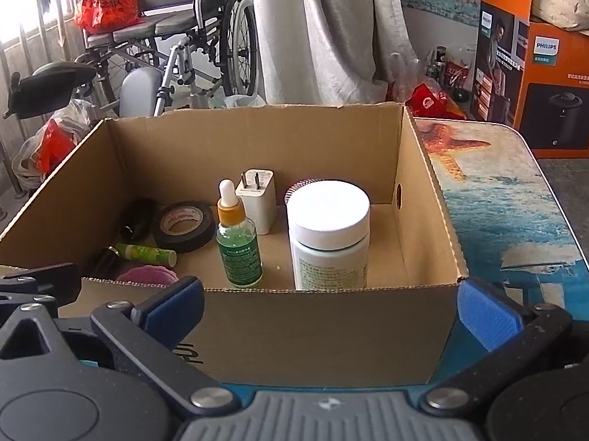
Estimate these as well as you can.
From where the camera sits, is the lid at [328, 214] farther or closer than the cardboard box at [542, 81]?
closer
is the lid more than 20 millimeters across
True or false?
true
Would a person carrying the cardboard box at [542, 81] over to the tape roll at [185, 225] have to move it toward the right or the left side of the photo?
left
